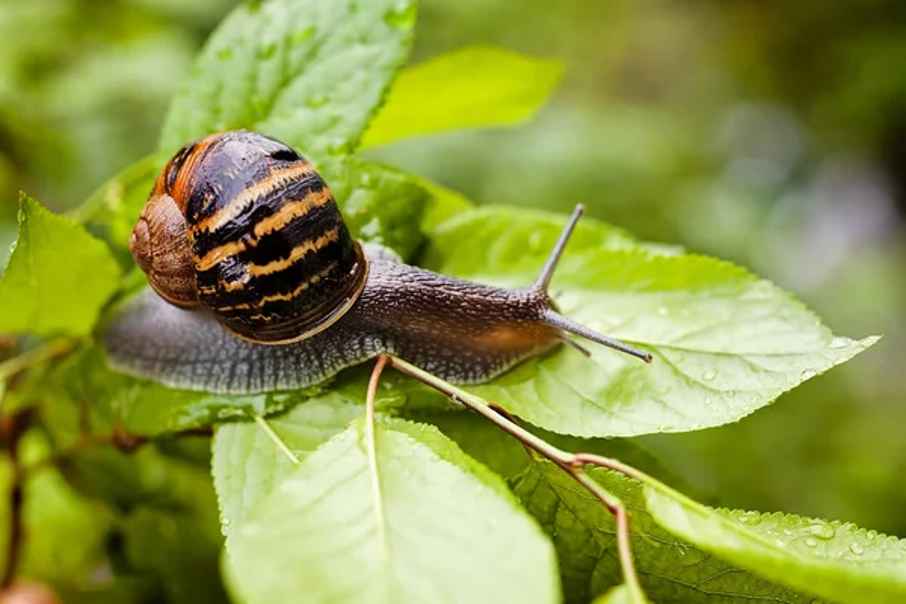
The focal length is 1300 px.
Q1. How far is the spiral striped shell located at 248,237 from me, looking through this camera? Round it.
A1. Roughly 17 centimetres.

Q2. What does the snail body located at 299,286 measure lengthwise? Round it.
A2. Around 7 centimetres, longest side.

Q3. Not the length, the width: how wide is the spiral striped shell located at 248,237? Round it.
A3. I'd estimate 3 centimetres.

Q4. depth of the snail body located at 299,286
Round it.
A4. Roughly 18 centimetres.

